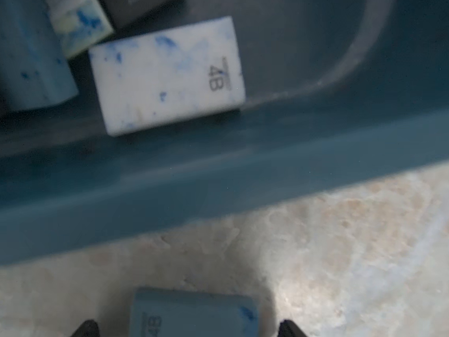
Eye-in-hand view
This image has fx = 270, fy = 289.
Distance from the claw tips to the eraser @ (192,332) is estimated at 0.5 cm.
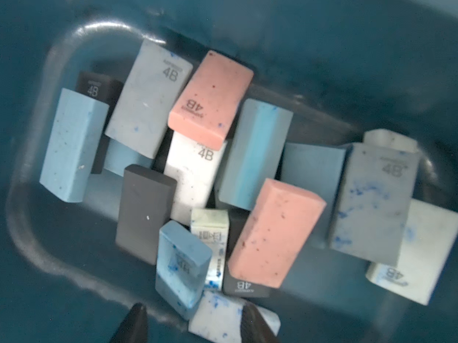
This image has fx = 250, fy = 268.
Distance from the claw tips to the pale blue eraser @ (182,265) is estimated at 2.2 cm.
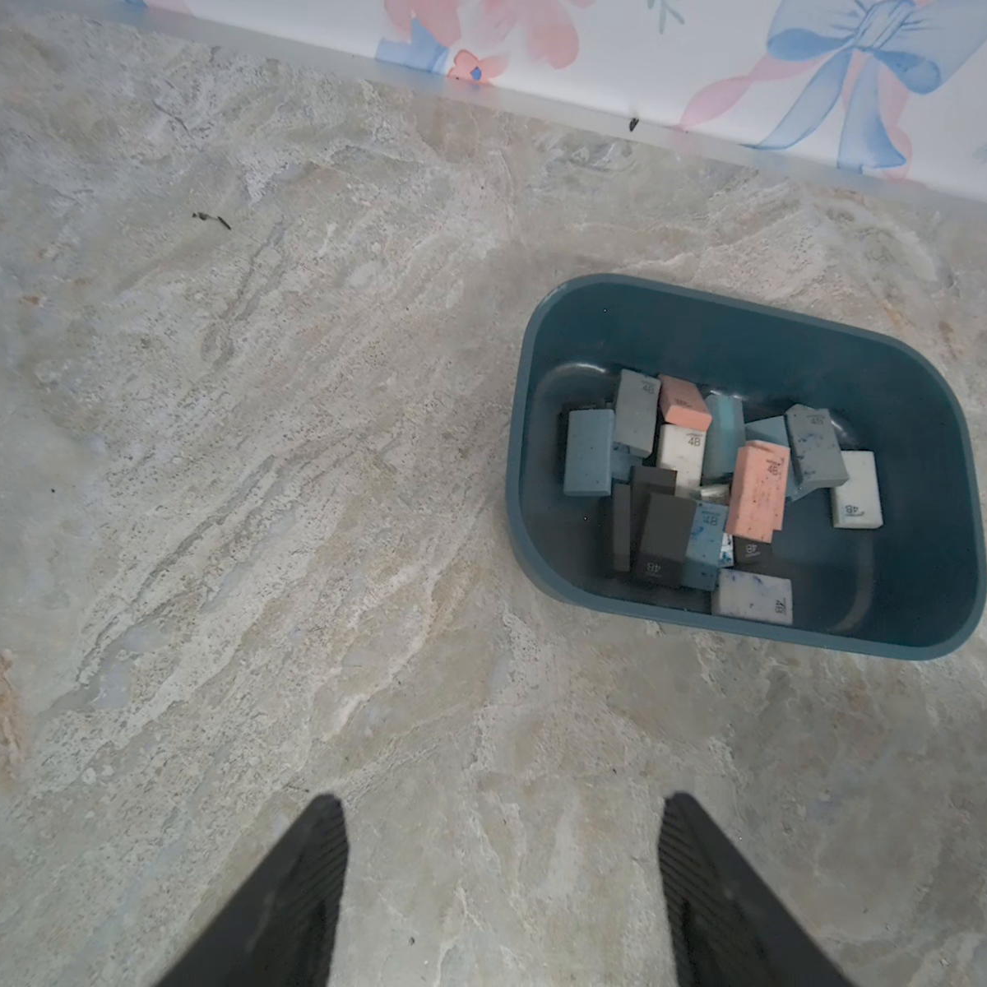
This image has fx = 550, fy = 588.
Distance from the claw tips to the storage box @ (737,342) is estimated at 28.9 cm.
